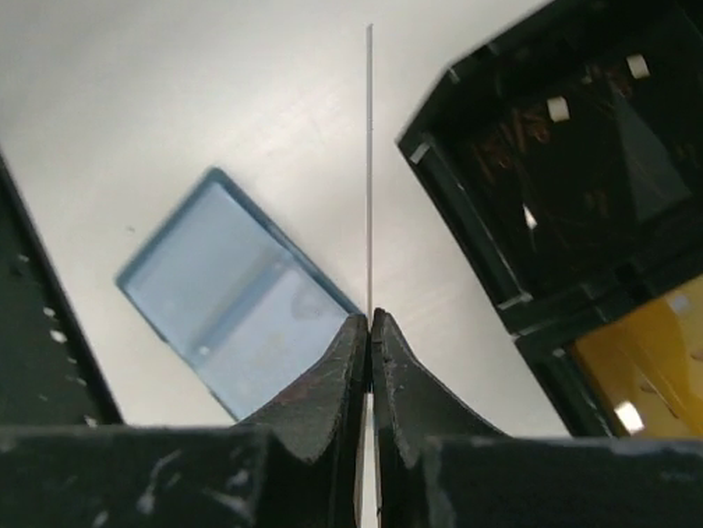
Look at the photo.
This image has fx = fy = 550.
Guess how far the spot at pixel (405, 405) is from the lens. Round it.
about 0.09 m
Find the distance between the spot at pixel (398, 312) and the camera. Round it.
about 0.32 m
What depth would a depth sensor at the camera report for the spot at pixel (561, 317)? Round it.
about 0.23 m
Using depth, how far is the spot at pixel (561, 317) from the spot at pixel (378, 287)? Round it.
about 0.12 m
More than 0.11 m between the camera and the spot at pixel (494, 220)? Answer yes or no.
yes
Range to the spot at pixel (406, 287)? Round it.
about 0.32 m
